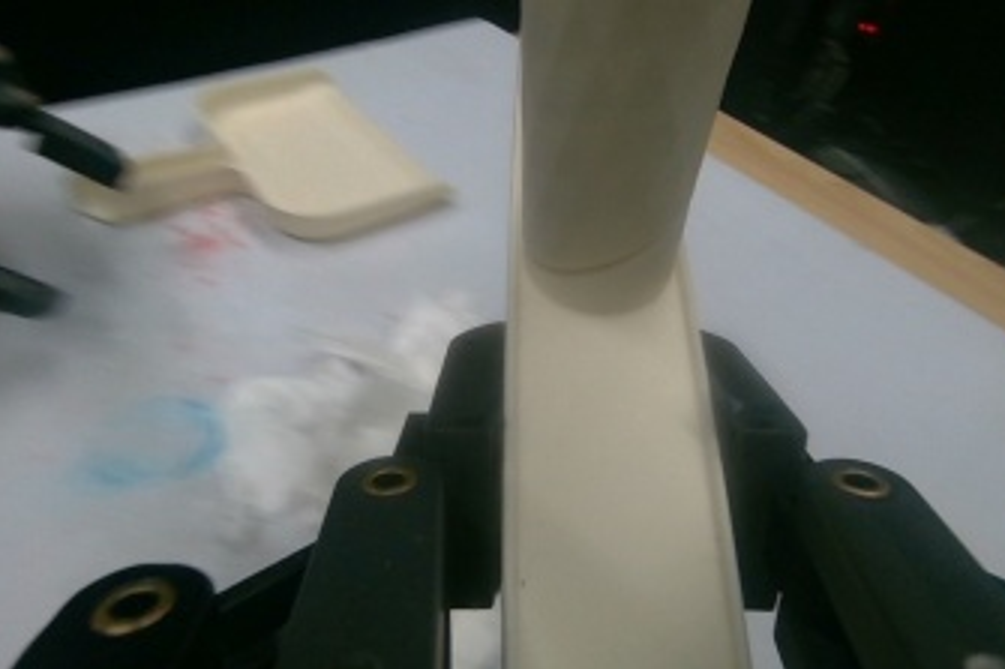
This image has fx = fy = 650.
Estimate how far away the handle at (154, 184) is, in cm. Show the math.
Real size ≈ 8.6 cm
Opposite edges: (77, 205), (231, 165)
Apparent size = √((231 - 77)² + (205 - 165)²) = 159 px
Depth = focal length · real size / apparent size = 650 · 8.6 / 159 = 35.2 cm
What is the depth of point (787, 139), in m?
1.775
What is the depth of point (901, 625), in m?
0.052
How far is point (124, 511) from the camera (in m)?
0.242
